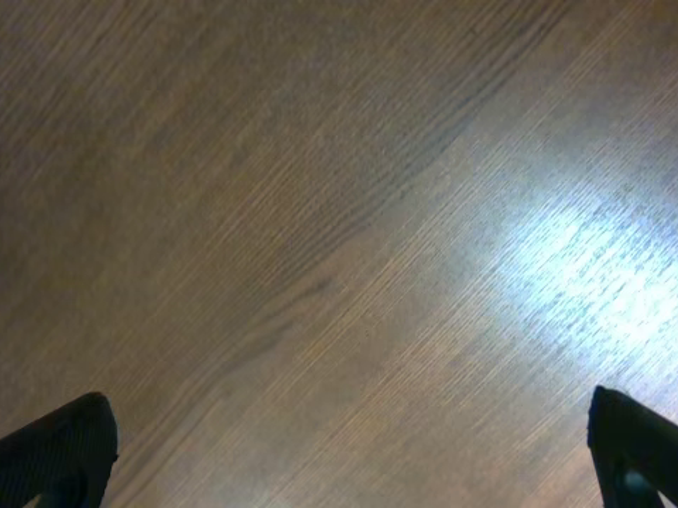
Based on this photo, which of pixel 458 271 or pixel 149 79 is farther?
pixel 458 271

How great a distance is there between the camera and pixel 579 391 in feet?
1.035

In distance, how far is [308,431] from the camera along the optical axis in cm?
30.4

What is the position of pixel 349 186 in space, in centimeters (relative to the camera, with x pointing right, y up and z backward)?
(0.6, 4.0, -27.6)

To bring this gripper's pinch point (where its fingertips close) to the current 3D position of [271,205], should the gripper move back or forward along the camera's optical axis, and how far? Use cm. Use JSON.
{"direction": "forward", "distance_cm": 17.9}

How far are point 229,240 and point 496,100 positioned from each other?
18.1 cm

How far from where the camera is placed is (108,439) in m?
0.093

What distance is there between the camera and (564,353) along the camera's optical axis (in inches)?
12.17

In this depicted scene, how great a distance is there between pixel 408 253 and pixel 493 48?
0.130m

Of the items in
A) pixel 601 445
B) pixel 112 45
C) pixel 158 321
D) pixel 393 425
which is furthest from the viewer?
pixel 393 425

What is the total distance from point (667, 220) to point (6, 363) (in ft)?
1.406

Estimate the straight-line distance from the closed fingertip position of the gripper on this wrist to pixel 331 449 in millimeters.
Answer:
234

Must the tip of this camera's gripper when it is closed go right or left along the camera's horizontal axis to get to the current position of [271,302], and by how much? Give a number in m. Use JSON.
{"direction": "left", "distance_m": 0.040}

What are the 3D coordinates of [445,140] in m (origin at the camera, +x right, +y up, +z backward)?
(0.064, 0.068, -0.275)

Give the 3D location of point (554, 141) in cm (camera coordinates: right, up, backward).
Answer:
(13.2, 6.9, -28.1)

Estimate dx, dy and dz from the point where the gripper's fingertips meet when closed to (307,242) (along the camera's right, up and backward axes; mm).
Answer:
(-18, 42, -185)

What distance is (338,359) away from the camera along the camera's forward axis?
11.65 inches

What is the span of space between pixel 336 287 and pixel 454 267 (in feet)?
0.247

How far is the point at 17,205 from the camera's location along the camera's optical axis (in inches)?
10.29

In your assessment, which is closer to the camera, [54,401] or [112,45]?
[112,45]

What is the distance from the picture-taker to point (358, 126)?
27.0cm

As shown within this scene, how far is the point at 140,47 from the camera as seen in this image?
251mm

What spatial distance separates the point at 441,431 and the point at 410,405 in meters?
0.030

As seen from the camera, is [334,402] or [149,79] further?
[334,402]

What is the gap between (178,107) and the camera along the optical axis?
0.850 ft

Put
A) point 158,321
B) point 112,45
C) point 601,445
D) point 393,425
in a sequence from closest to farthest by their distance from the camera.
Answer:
point 601,445, point 112,45, point 158,321, point 393,425

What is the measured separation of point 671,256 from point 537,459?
166 mm
